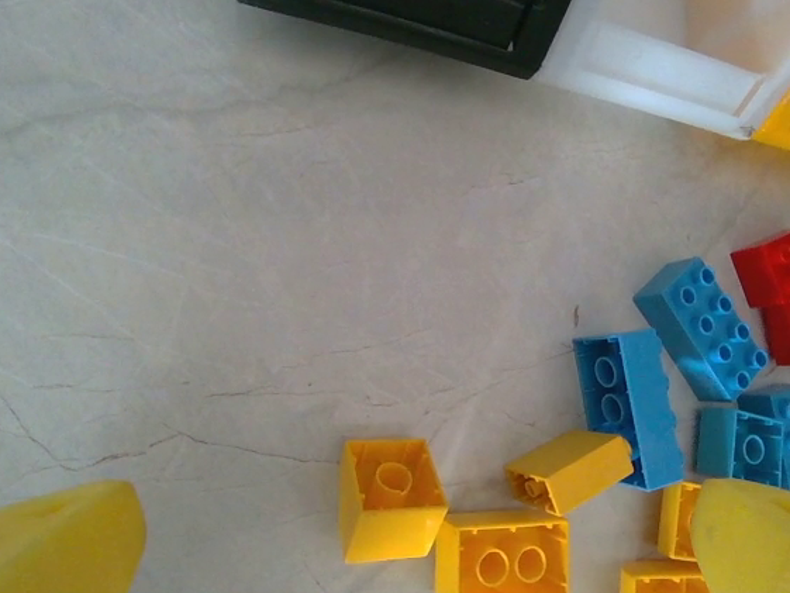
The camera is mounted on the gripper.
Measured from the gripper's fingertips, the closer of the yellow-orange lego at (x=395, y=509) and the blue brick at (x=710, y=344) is the yellow-orange lego.
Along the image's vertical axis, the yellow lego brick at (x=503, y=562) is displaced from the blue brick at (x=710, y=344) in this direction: down.
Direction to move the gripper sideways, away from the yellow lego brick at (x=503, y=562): left.
